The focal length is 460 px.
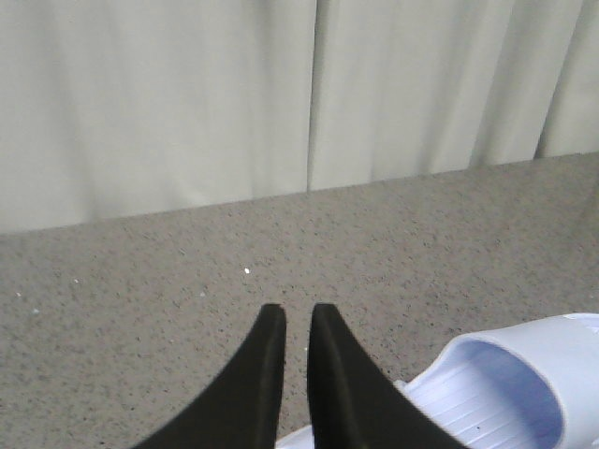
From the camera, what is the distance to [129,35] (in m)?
0.418

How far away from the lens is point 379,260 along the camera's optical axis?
490mm

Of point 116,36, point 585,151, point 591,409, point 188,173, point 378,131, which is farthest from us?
point 585,151

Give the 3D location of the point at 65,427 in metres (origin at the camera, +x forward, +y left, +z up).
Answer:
(0.313, 0.158, -0.149)

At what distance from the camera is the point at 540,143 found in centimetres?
73.4

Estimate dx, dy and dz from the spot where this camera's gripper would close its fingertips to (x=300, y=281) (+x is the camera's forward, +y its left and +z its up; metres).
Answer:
(0.336, -0.001, -0.041)

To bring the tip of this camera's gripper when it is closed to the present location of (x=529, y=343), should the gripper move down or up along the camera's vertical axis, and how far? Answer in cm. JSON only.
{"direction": "down", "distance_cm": 5.6}

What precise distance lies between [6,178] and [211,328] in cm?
24.4

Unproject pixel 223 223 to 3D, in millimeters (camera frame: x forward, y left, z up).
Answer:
(513, 85, -19)

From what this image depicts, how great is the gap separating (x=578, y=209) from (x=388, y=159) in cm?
26.0

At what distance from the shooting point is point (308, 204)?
0.561 m

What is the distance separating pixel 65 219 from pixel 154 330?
0.603 ft

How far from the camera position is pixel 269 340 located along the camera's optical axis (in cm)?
9.2

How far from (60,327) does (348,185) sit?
36.8 cm

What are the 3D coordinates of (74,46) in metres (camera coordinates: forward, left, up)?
(0.408, 0.198, 0.140)

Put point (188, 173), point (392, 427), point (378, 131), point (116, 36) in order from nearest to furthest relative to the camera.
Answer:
point (392, 427) < point (116, 36) < point (188, 173) < point (378, 131)

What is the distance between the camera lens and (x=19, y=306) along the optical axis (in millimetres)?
392

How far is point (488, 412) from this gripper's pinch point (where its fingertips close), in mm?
251

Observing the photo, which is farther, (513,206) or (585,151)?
(585,151)

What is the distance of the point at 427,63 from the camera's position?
1.836 feet

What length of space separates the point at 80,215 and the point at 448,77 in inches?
18.19

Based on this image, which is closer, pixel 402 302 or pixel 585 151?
pixel 402 302

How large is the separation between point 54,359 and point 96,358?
0.030 meters

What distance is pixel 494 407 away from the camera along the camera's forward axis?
310mm

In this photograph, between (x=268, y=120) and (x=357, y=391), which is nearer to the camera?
(x=357, y=391)

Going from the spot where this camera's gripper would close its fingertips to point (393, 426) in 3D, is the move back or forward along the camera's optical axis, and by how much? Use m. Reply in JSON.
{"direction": "back", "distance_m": 0.050}

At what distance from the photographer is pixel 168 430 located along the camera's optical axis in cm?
6.3
